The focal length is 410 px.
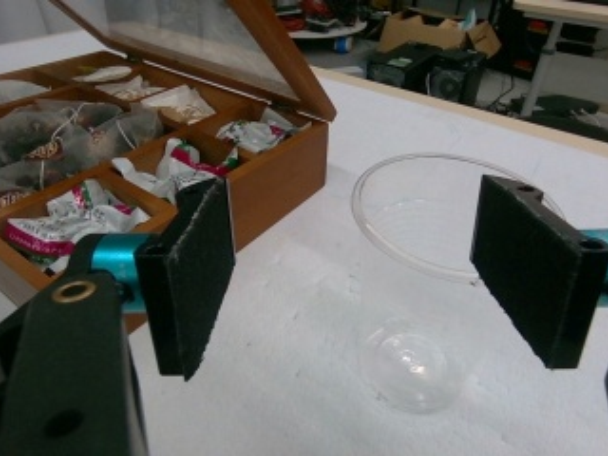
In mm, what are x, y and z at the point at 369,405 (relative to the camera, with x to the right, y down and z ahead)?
(29, 77, 178)

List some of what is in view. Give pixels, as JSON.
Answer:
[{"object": "upright clear plastic cup", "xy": [413, 365]}]

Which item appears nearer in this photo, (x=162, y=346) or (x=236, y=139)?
(x=162, y=346)

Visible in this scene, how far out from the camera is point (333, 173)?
326 mm

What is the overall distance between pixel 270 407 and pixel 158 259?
12.7cm

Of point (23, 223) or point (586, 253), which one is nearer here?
point (586, 253)

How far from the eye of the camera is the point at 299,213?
286 mm

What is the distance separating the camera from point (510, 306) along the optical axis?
9.3cm

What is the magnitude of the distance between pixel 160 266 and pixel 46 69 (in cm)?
37.1

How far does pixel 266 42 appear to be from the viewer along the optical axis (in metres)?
0.24

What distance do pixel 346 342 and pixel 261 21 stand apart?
0.582ft

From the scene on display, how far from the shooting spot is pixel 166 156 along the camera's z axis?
0.25 m

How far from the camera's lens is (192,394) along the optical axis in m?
0.18

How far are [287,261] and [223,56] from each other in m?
0.16

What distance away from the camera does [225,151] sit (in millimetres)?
253

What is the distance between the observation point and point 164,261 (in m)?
0.07

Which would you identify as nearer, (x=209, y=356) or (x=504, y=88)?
(x=209, y=356)

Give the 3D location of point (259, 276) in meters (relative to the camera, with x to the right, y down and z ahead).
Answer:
(-0.025, 0.028, 0.240)
